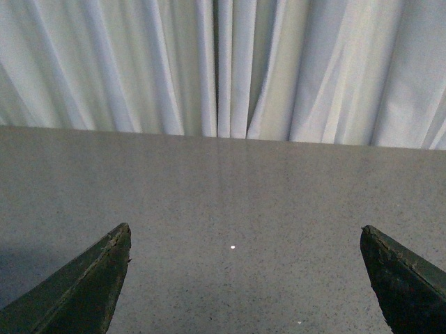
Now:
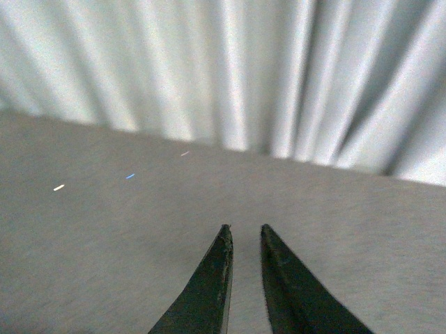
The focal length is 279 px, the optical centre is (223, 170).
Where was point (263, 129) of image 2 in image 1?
[194, 116]
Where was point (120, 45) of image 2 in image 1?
[82, 57]
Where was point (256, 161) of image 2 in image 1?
[190, 139]
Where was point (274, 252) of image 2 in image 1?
on the gripper
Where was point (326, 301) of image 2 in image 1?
on the gripper
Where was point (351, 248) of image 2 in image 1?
[255, 174]
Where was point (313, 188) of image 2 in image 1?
[231, 149]
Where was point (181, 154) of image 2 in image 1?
[132, 140]
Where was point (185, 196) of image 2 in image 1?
[134, 161]
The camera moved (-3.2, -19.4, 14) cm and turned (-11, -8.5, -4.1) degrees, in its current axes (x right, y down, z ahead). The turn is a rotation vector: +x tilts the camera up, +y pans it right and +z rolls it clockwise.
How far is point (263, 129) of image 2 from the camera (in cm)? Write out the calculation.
Same point in image 1: (194, 116)
Lens distortion: small
With the camera's turn undone = (194, 116) rotated by (11, 8.5, 4.1) degrees = (241, 57)
Parallax in y = 57 - 129 = -72 px
Pixels from centre = 57 - 170 = -113 px
Depth = (focal length * move down - pixels from centre * move ahead) / parallax = (279 * (-19.4) - (-113) * 14) / (-72) = (-5412.6 - (-1582)) / (-72) = -3830.6 / (-72) = 53.2 cm
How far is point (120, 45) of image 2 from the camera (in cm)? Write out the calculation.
Same point in image 1: (82, 57)
Lens distortion: small
With the camera's turn undone = (82, 57) rotated by (11, 8.5, 4.1) degrees = (130, -11)
Parallax in y = -11 - 45 = -56 px
Pixels from centre = -11 - 170 = -181 px
Depth = (focal length * move down - pixels from centre * move ahead) / parallax = (279 * (-19.4) - (-181) * 14) / (-56) = (-5412.6 - (-2534)) / (-56) = -2878.6 / (-56) = 51.4 cm
